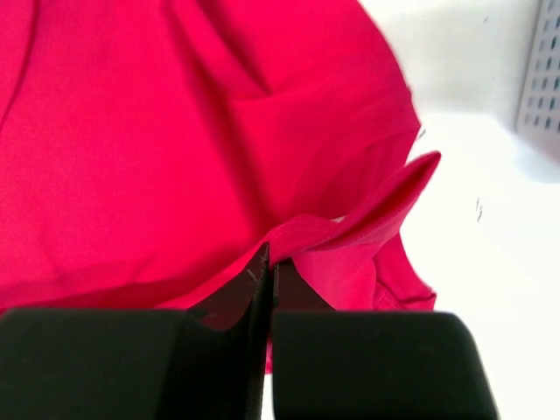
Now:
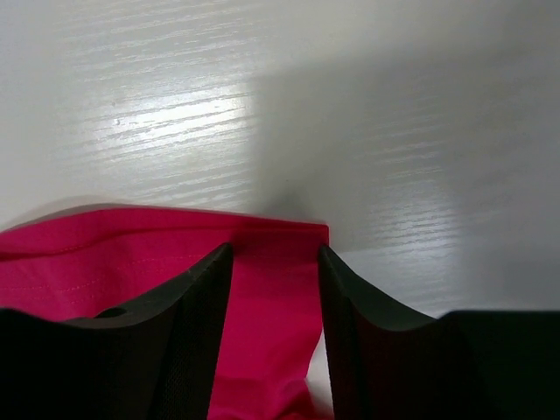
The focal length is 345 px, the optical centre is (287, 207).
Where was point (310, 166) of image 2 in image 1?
out of view
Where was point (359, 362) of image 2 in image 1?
on the gripper
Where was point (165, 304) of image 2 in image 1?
on the gripper
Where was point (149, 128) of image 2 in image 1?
out of view
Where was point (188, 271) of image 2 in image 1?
on the gripper
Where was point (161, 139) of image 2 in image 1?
out of view
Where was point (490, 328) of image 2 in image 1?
on the gripper
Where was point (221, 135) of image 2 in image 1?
out of view
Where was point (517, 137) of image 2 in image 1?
out of view
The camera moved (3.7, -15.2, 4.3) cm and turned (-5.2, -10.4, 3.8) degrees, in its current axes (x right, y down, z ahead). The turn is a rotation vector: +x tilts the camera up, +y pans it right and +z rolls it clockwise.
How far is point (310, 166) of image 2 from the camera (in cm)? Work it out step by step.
Same point in image 1: out of view, so can't triangulate
Estimated depth ≈ 13.3 cm
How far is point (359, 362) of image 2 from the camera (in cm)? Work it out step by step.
Same point in image 1: it moves with the camera, so can't triangulate
Estimated depth ≈ 6.4 cm
